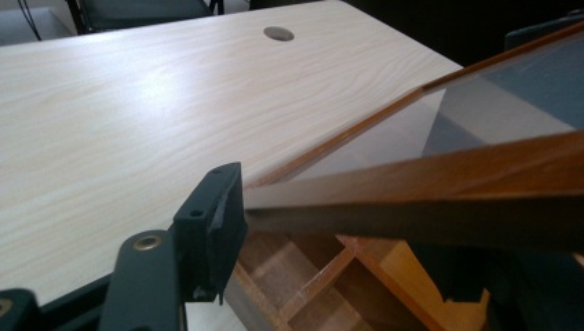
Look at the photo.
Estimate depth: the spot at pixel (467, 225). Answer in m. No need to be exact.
0.05 metres

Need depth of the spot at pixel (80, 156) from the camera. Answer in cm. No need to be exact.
25 centimetres

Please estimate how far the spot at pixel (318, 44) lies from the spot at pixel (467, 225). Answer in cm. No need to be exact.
47 centimetres

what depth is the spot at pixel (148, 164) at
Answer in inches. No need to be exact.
10 inches

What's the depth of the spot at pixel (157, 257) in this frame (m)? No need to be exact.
0.06 metres

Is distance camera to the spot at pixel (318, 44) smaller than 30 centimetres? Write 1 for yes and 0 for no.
0

